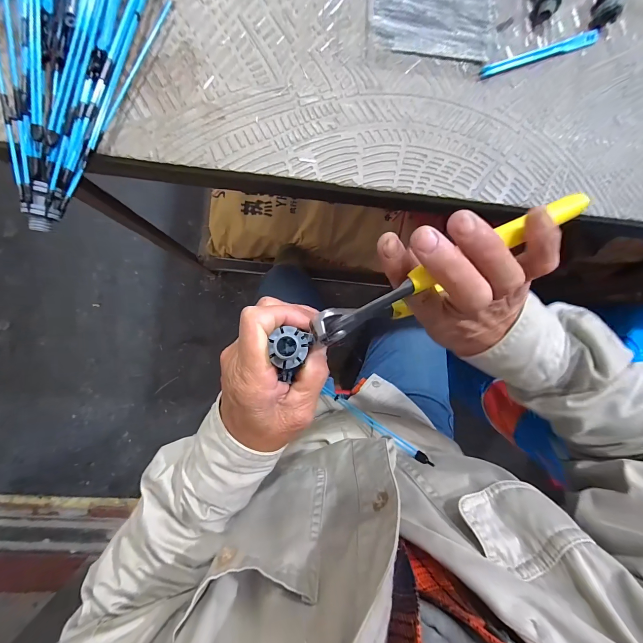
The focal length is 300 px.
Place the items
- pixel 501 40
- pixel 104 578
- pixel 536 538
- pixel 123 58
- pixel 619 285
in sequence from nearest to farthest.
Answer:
pixel 536 538 < pixel 104 578 < pixel 123 58 < pixel 501 40 < pixel 619 285

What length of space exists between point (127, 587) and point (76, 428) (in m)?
0.989

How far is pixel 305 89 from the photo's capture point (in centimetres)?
28.7

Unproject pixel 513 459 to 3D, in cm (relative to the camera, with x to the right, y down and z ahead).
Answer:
(60.5, 43.6, 93.0)

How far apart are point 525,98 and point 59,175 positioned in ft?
1.458

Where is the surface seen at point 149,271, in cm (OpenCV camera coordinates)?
(-57.5, -16.5, 98.5)

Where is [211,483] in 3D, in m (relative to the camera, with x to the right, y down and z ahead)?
(-0.076, 0.111, 0.203)

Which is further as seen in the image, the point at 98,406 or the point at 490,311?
the point at 98,406

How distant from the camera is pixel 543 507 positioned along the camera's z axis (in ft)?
0.623

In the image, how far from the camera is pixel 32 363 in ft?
3.145

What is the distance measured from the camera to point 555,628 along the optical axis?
0.130m

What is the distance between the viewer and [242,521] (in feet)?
0.726

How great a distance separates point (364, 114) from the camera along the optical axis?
29.2 centimetres

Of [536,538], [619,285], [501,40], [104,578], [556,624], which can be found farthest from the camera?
[619,285]

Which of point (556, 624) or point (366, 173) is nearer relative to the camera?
point (556, 624)

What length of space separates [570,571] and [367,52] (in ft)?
1.429

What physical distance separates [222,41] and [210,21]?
2.1 centimetres

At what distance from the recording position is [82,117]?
0.815 ft

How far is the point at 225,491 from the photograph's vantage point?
7.92 inches

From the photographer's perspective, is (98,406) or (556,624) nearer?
(556,624)

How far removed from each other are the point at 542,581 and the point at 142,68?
0.488m

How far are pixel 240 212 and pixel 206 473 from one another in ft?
2.499

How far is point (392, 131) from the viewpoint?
0.964ft
